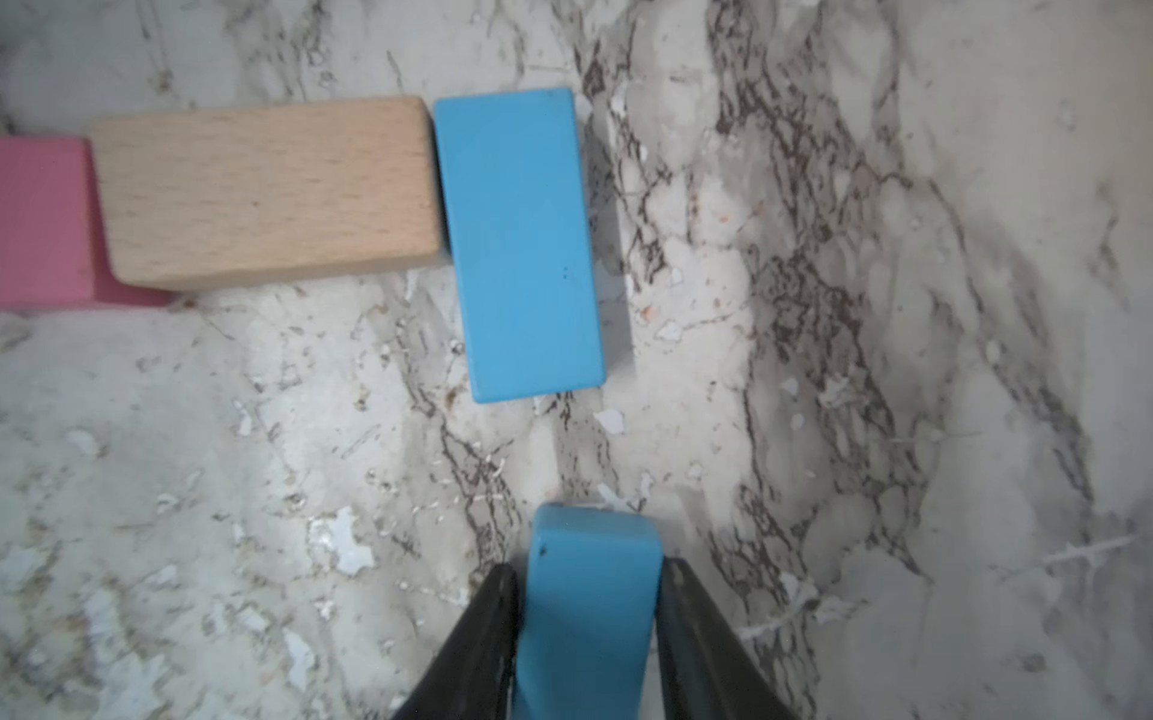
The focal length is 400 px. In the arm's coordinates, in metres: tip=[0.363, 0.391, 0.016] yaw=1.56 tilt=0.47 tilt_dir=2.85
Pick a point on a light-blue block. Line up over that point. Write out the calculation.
Light-blue block: pixel (506, 138)
Spot straight below the gripper: (581, 587)
Gap right in the image ≈ -0.018 m
Gap up in the image ≈ 0.092 m
Image right, in the arm's axes = (cos(yaw), sin(yaw)) = (cos(1.56), sin(1.56)) = (0.011, 1.000)
Image up, in the arm's axes = (-sin(yaw), cos(yaw)) = (-1.000, 0.011)
Move = gap right × image right + gap up × image up = -0.018 × (0.011, 1.000) + 0.092 × (-1.000, 0.011) = (-0.092, -0.017) m
Goal = tip + move = (0.363, 0.391) + (-0.092, -0.017) = (0.271, 0.374) m
Length of the move = √((-0.092)² + (-0.017)²) = 0.094 m
Lined up before the move (within 0.02 m)? 0.094 ≥ 0.02, so no
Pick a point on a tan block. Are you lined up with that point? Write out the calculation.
Tan block: pixel (290, 191)
Spot straight below the gripper: (581, 587)
Gap right in the image ≈ -0.059 m
Gap up in the image ≈ 0.080 m
Image right, in the arm's axes = (cos(yaw), sin(yaw)) = (cos(1.56), sin(1.56)) = (0.011, 1.000)
Image up, in the arm's axes = (-sin(yaw), cos(yaw)) = (-1.000, 0.011)
Move = gap right × image right + gap up × image up = -0.059 × (0.011, 1.000) + 0.080 × (-1.000, 0.011) = (-0.081, -0.058) m
Goal = tip + move = (0.363, 0.391) + (-0.081, -0.058) = (0.282, 0.333) m
Length of the move = √((-0.081)² + (-0.058)²) = 0.100 m
Lined up (within 0.02 m)? 0.100 ≥ 0.02, so no
